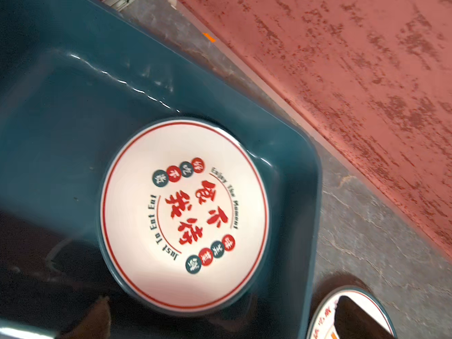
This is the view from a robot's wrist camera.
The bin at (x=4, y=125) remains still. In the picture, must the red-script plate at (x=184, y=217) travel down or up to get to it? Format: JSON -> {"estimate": "up"}
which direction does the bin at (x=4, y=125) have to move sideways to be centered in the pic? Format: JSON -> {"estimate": "right"}
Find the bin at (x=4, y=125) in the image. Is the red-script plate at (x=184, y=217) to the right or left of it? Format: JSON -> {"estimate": "right"}
